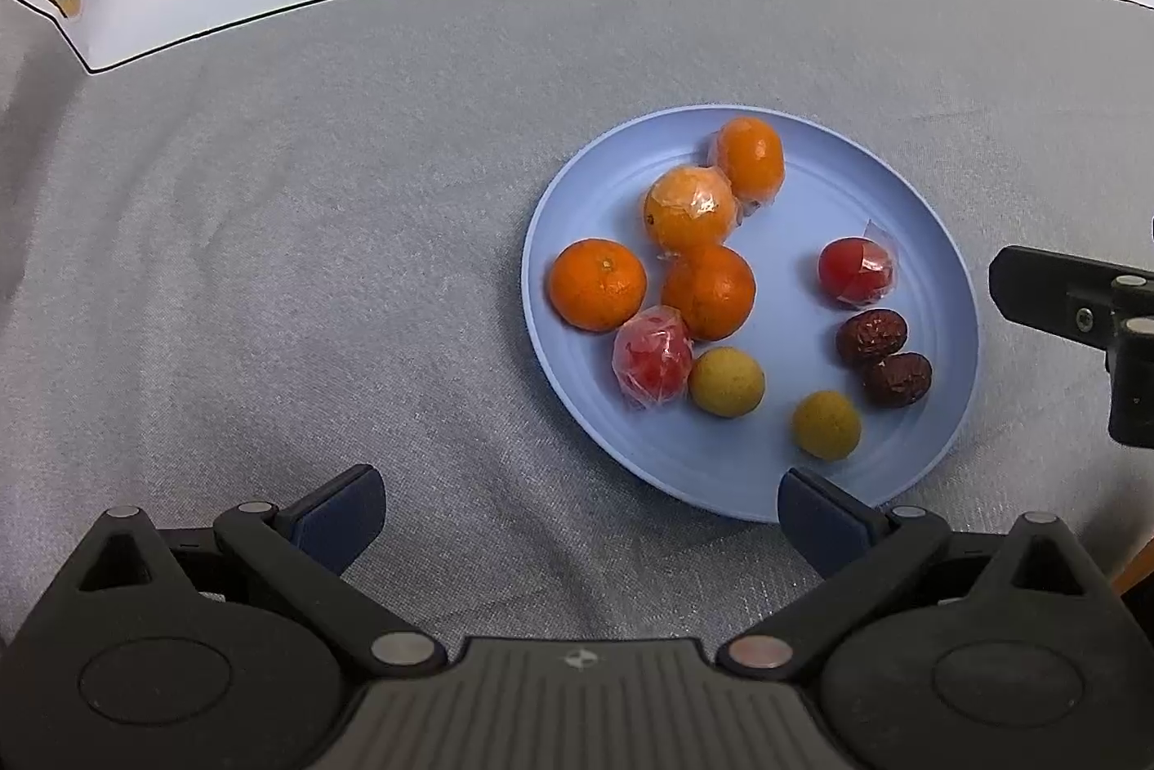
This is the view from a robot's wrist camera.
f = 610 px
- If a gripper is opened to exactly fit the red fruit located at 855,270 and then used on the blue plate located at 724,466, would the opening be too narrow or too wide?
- Too narrow
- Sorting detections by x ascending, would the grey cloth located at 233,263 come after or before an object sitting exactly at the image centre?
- Before
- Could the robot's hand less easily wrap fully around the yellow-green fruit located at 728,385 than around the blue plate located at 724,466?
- No
